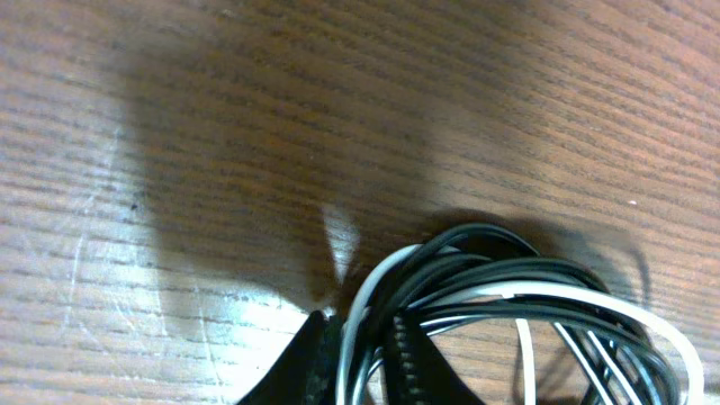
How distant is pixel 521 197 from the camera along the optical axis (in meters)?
0.102

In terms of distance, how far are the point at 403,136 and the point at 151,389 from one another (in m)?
0.097

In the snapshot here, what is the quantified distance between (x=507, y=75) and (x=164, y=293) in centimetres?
10.0

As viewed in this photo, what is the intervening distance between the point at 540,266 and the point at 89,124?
0.374 ft

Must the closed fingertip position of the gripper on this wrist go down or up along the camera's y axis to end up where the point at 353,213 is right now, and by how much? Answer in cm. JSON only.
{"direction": "up", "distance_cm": 3.1}

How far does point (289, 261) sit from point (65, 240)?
0.050m

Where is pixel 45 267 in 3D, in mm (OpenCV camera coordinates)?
(-72, 15, 82)

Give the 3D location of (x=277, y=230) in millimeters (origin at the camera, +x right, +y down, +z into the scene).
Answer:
(-21, 7, 90)

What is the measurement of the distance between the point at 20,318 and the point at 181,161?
55mm

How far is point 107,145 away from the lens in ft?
0.249

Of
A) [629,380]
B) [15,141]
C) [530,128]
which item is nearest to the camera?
[15,141]

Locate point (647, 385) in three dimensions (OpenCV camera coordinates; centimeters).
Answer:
(9.3, 6.0, 11.8)

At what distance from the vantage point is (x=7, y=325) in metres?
0.085

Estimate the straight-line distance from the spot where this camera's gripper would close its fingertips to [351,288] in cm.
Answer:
1.2

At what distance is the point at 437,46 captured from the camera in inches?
3.24

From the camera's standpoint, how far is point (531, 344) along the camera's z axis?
125 millimetres

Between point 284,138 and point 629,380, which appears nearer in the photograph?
point 284,138

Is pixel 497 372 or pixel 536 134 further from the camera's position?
pixel 497 372

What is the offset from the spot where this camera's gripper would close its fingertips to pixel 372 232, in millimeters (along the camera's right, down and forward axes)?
(4, -26, 1)

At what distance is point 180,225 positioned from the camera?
85 mm

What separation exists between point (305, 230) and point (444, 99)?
1.83 inches

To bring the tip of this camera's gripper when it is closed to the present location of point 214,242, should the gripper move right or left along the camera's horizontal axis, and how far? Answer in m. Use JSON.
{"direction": "left", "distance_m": 0.035}

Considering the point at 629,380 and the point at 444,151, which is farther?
the point at 629,380

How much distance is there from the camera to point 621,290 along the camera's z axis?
0.125 m

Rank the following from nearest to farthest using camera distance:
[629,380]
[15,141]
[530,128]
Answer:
[15,141]
[530,128]
[629,380]

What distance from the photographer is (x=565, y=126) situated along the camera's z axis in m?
0.096

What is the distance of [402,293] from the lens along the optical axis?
0.309ft
